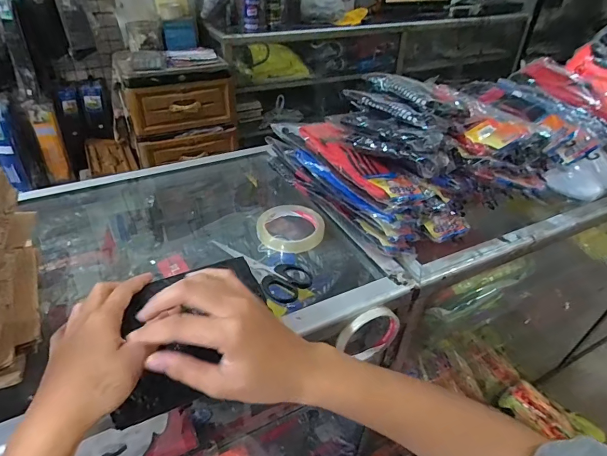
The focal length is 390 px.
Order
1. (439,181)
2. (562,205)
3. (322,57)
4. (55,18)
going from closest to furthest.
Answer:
(439,181) < (562,205) < (55,18) < (322,57)

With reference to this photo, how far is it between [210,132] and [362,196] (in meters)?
1.27

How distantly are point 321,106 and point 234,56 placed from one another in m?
0.50

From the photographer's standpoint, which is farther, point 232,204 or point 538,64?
point 232,204

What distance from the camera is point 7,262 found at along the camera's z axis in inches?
16.05

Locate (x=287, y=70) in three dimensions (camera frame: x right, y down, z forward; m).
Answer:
(-0.075, -0.751, 1.874)

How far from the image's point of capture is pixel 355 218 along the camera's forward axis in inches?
22.11

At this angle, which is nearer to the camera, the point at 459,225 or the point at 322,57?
the point at 459,225

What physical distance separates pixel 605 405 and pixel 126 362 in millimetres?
1893

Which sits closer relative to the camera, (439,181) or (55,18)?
(439,181)

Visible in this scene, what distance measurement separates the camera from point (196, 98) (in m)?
1.58

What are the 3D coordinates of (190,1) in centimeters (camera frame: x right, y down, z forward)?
(-49.5, -99.1, 171.0)

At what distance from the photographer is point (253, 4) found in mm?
1632

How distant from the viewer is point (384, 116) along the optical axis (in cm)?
62.1

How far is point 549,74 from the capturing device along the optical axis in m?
0.79

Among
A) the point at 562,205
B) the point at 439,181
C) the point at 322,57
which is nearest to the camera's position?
the point at 439,181

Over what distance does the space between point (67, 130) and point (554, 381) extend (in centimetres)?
233.5

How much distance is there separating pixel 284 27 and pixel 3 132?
4.099 ft

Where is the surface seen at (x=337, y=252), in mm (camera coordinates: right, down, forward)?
(51, 38, 599)

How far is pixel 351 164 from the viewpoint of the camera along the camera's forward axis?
1.958 feet

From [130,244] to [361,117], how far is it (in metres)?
1.55

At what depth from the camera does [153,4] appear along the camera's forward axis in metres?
1.66

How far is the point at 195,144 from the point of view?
1.66 m
